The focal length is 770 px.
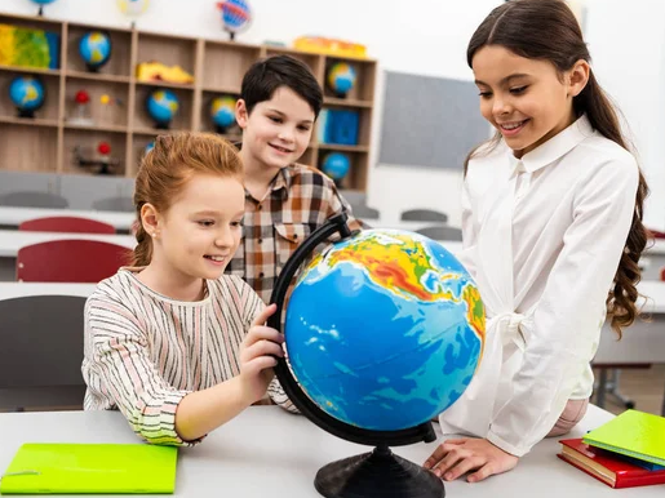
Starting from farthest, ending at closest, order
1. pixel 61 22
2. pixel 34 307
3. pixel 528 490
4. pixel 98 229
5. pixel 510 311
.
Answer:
pixel 61 22, pixel 98 229, pixel 34 307, pixel 510 311, pixel 528 490

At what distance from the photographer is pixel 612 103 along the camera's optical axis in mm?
1412

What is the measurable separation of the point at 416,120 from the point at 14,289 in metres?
5.42

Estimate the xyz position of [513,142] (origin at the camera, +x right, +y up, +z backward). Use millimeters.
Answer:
(320, 189, -1349)

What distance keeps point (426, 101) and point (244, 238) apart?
5.52m

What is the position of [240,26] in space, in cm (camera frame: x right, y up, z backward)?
(-78, 190, -657)

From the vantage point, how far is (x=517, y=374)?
1.24 metres

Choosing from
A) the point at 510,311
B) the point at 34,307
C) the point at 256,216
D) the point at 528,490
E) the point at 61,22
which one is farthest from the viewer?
the point at 61,22

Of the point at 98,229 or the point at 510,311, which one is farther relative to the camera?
the point at 98,229

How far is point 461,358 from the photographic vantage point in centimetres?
95

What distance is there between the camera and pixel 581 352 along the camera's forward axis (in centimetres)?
122

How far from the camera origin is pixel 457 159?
24.7 feet

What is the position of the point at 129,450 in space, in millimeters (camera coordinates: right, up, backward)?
(-297, -297, -1133)

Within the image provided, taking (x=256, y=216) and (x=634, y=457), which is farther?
(x=256, y=216)

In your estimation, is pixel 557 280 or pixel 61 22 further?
pixel 61 22

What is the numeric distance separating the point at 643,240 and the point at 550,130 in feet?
0.90

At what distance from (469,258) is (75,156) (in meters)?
5.64

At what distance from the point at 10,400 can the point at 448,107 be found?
597 centimetres

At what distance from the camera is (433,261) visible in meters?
0.95

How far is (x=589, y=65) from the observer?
4.33ft

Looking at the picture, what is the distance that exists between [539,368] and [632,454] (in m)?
0.19

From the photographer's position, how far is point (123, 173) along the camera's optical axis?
666 centimetres

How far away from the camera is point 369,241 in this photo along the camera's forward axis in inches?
37.9
